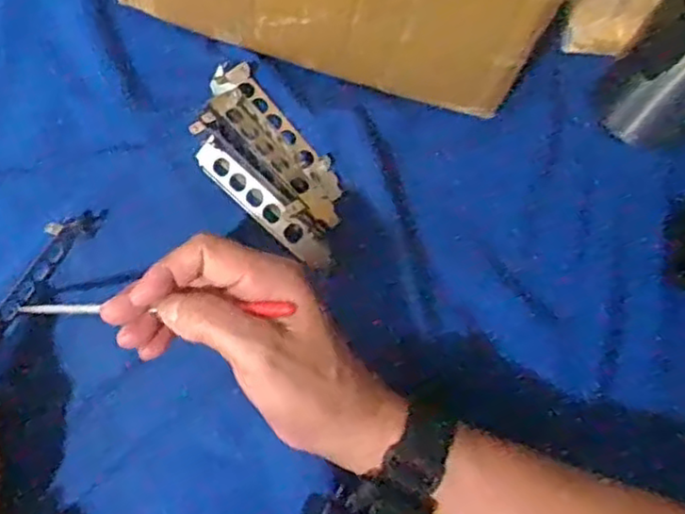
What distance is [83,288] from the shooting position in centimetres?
41.3

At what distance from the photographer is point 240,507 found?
38.3 centimetres

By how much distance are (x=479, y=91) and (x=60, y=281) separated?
298 millimetres

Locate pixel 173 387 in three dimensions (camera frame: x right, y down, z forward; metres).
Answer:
(-0.100, 0.077, 0.397)

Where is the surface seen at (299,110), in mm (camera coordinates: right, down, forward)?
(-31, -100, 471)

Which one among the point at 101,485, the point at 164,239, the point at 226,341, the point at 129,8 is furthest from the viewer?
the point at 129,8

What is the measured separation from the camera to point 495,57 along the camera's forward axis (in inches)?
17.34

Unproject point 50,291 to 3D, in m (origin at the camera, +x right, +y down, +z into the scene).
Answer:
(-0.181, 0.022, 0.404)

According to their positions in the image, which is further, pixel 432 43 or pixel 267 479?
pixel 432 43

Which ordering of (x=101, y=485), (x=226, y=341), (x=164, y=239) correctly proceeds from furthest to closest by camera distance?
(x=164, y=239)
(x=101, y=485)
(x=226, y=341)

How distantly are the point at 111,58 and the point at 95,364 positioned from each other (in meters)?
0.227

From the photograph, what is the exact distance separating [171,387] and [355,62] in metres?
0.249

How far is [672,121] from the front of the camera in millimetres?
481

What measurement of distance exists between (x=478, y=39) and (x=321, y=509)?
283mm

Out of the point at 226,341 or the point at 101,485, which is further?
the point at 101,485

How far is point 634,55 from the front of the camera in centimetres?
50.6

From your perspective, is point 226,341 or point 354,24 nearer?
point 226,341

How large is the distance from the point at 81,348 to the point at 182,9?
0.803 feet

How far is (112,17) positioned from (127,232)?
0.589ft

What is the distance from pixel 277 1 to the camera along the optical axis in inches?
17.10

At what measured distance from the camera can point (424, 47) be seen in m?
0.450

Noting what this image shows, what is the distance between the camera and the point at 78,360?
394 millimetres

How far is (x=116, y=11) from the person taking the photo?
49.3cm
